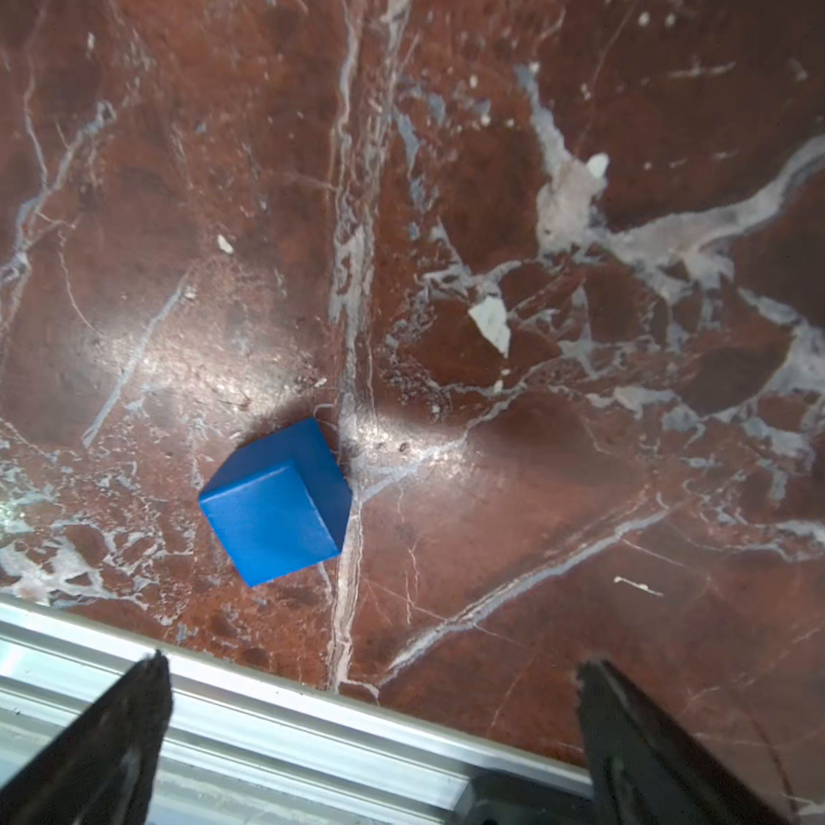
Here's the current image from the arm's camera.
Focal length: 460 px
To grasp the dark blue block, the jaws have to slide left.
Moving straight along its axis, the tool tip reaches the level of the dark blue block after 3.8 cm.
